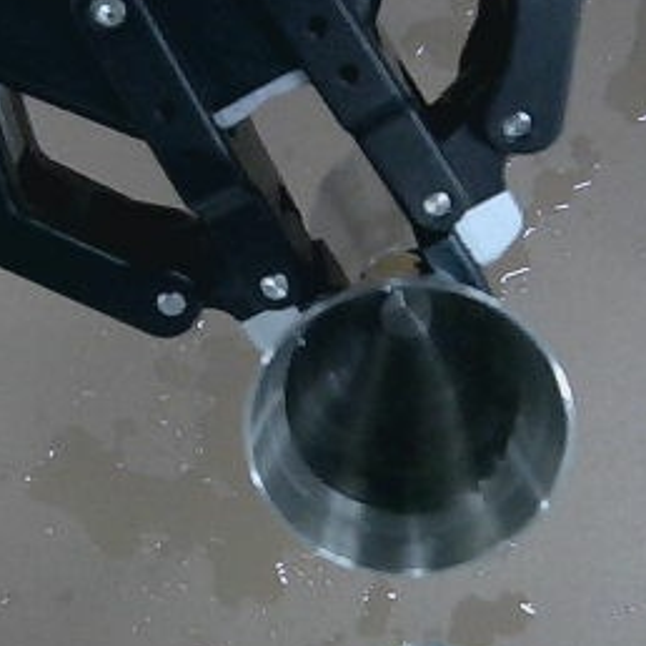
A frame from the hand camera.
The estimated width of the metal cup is 4.8cm.
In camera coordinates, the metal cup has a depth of 19.4cm.
